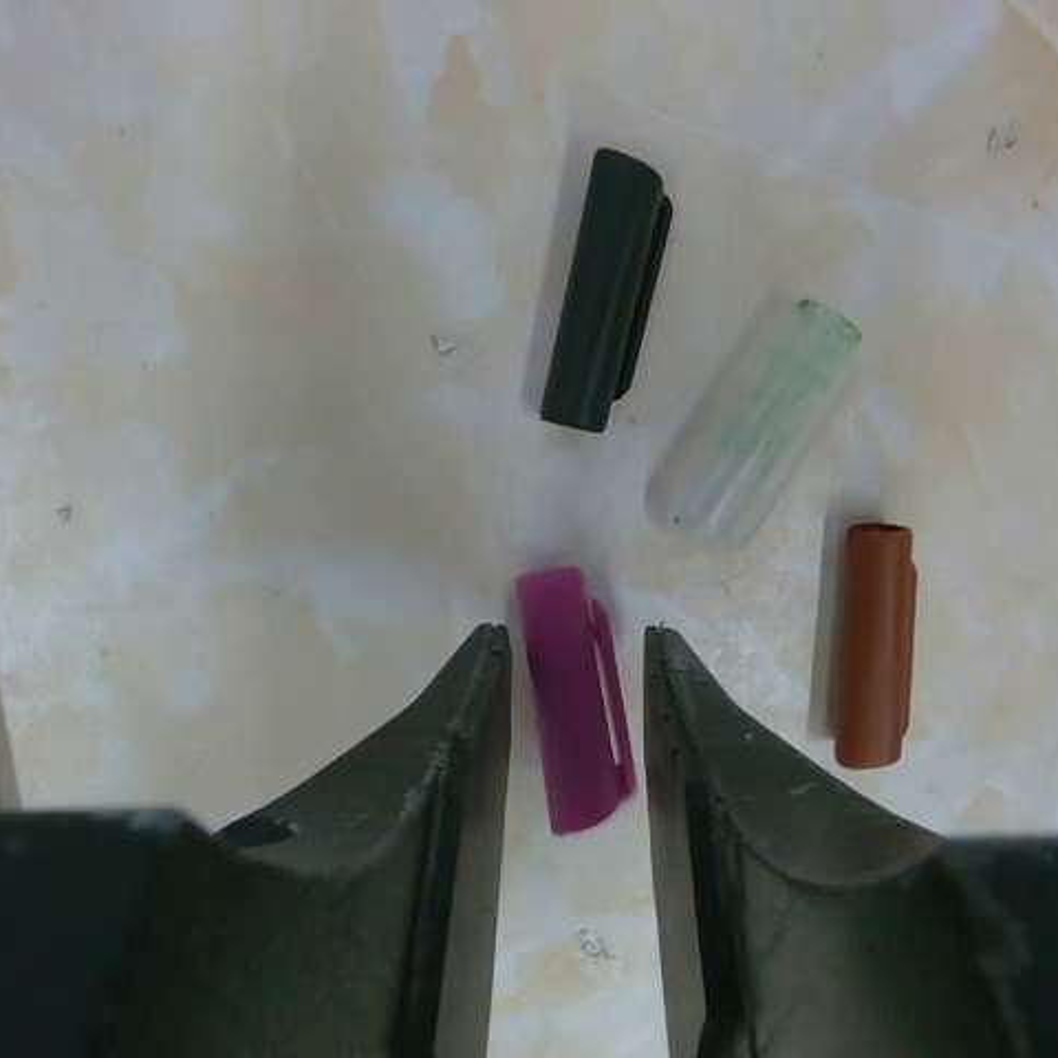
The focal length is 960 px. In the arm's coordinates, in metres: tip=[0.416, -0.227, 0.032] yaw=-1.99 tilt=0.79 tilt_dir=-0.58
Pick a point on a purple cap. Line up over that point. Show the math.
Purple cap: pixel (565, 618)
Spot straight below the gripper: (576, 649)
Gap right in the picture ≈ -0.001 m
Gap up in the picture ≈ 0.005 m
Picture right, in the arm's axes = (cos(yaw), sin(yaw)) = (cos(-1.99), sin(-1.99)) = (-0.407, -0.913)
Picture up, in the arm's axes = (-sin(yaw), cos(yaw)) = (0.913, -0.407)
Move = gap right × picture right + gap up × picture up = -0.001 × (-0.407, -0.913) + 0.005 × (0.913, -0.407) = (0.005, -0.001) m
Target = tip + move = (0.416, -0.227) + (0.005, -0.001) = (0.421, -0.228) m
Distance to move = √(0.005² + (-0.001)²) = 0.005 m
Already lined up (within 0.02 m)? 0.005 < 0.02, so yes
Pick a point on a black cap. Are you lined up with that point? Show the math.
Black cap: pixel (629, 208)
Spot straight below the gripper: (576, 649)
Gap right in the picture ≈ 0.008 m
Gap up in the picture ≈ 0.068 m
Picture right, in the arm's axes = (cos(yaw), sin(yaw)) = (cos(-1.99), sin(-1.99)) = (-0.407, -0.913)
Picture up, in the arm's axes = (-sin(yaw), cos(yaw)) = (0.913, -0.407)
Move = gap right × picture right + gap up × picture up = 0.008 × (-0.407, -0.913) + 0.068 × (0.913, -0.407) = (0.059, -0.035) m
Target = tip + move = (0.416, -0.227) + (0.059, -0.035) = (0.475, -0.262) m
Distance to move = √(0.059² + (-0.035)²) = 0.069 m
Lined up (within 0.02 m)? 0.069 ≥ 0.02, so no
